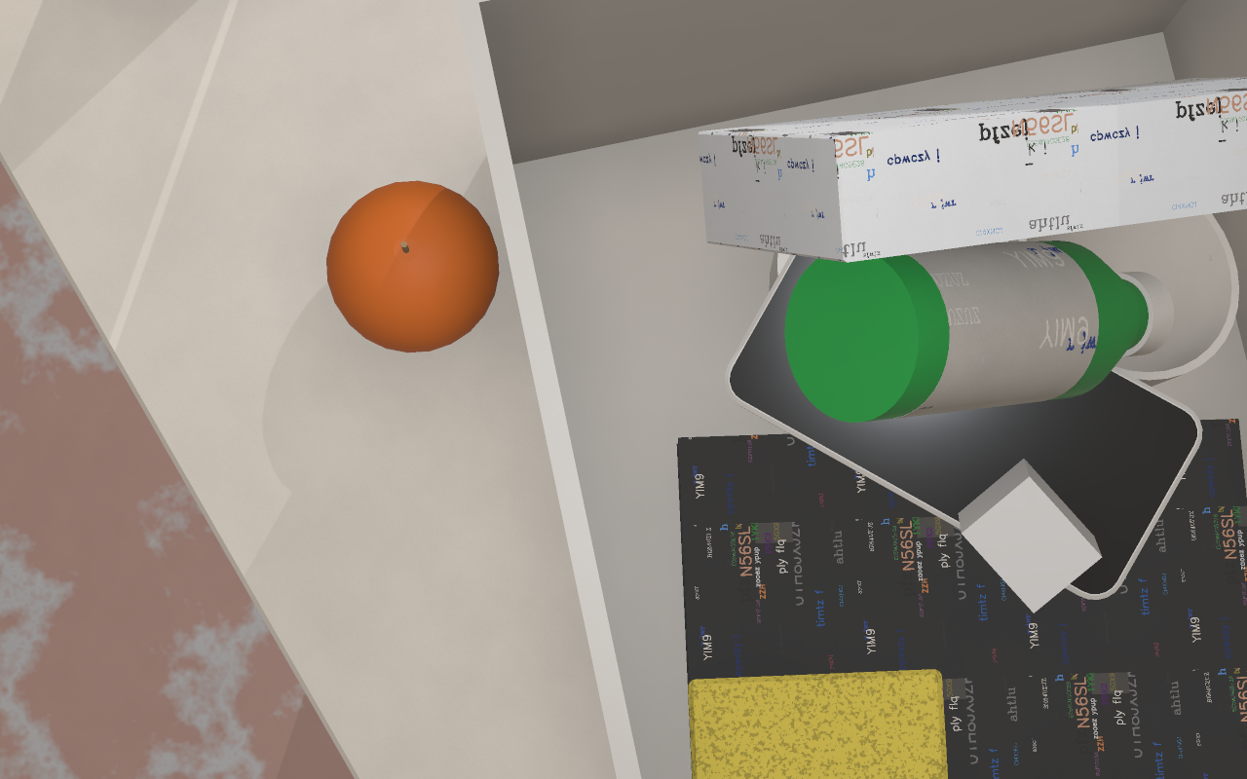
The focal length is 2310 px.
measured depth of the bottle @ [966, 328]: 71.4 centimetres
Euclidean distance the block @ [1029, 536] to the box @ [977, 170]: 14.9 centimetres
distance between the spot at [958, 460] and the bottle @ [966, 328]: 10.9 centimetres
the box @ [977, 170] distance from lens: 69.0 centimetres
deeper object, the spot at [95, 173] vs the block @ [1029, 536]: the spot at [95, 173]
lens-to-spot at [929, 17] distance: 89.0 centimetres
